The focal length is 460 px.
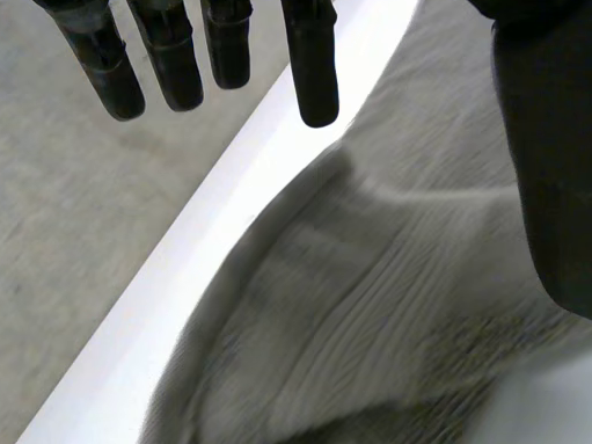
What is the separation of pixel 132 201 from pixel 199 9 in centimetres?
31.8

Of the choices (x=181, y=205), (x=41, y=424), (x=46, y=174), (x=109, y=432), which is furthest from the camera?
(x=181, y=205)

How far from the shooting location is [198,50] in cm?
69.8

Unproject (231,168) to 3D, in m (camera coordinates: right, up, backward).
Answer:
(-0.087, 0.072, -0.623)

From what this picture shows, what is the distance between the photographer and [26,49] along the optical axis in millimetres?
562

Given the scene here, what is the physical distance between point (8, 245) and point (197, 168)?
258 millimetres

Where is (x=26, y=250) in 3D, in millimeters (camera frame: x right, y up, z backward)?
(-314, -34, -539)

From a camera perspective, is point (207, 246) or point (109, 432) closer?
point (109, 432)

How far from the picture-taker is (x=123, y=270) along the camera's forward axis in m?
0.60

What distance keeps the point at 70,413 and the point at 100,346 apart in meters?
0.08

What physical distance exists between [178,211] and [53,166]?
165 mm

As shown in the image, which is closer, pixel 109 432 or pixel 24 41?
pixel 109 432

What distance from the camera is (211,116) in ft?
2.29

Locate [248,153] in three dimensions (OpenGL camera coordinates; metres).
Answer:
(-0.063, 0.091, -0.612)

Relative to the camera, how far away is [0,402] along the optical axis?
508mm

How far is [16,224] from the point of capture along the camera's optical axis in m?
0.54

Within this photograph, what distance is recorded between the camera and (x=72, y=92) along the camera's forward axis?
58.8cm

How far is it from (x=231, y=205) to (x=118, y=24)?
0.32 m

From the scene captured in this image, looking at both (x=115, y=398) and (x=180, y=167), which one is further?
(x=180, y=167)

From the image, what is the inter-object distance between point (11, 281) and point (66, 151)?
0.17 meters

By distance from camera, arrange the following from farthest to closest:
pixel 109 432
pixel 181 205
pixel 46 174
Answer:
pixel 181 205
pixel 46 174
pixel 109 432

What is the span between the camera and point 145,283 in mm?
562

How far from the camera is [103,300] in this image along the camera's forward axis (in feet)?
1.91
